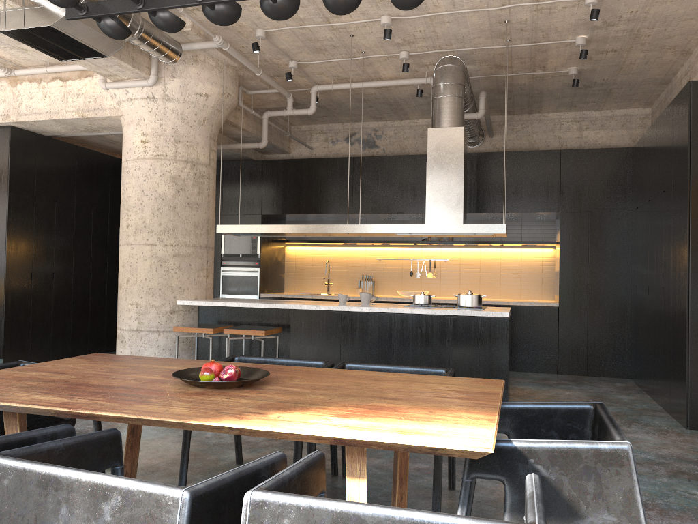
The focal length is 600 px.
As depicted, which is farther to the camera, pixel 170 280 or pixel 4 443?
pixel 170 280

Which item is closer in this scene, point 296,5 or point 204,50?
point 296,5

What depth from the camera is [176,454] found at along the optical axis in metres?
4.17

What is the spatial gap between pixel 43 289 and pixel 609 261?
7.47m

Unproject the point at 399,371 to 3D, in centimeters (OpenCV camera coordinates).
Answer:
(30, 64, 354)

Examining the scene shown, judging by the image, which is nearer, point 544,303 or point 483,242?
point 544,303

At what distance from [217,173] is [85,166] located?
6.30ft

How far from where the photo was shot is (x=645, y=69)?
7211mm

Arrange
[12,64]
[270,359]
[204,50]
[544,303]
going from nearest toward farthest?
1. [270,359]
2. [204,50]
3. [12,64]
4. [544,303]

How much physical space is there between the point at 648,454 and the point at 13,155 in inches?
298

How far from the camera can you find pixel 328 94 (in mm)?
8496

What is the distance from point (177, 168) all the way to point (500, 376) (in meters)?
4.09

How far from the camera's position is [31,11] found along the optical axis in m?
4.49

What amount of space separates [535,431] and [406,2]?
1980mm

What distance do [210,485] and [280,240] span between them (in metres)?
8.45

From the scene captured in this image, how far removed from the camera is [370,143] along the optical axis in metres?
9.95

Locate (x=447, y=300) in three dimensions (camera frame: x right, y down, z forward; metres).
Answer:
(1.39, 0.54, 8.54)

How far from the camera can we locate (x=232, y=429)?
2004 millimetres

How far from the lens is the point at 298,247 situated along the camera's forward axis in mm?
10234

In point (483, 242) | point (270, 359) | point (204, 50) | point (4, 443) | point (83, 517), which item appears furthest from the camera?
point (483, 242)

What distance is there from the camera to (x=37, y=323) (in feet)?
25.9

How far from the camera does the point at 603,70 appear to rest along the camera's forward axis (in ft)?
23.9

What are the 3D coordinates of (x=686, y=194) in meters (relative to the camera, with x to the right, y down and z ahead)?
(2.95, -0.59, 5.28)
